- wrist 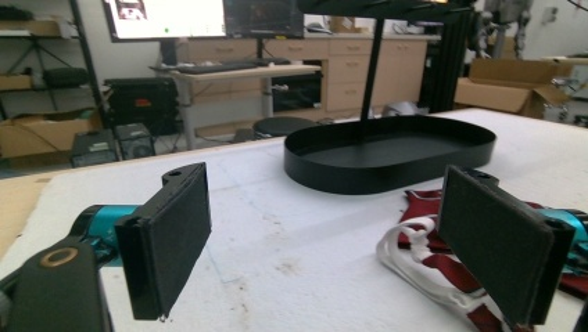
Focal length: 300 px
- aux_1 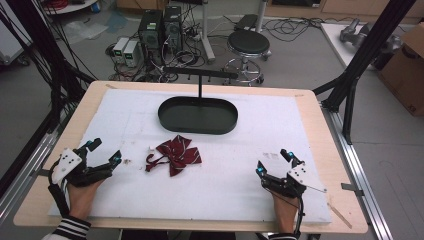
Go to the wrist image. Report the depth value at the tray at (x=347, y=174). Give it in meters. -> 0.30m
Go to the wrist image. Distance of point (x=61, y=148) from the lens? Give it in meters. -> 2.02m
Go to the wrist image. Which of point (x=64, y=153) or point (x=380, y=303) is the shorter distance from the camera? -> point (x=380, y=303)
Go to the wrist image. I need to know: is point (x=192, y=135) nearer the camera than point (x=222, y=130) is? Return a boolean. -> true
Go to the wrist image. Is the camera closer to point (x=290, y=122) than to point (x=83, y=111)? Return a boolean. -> true
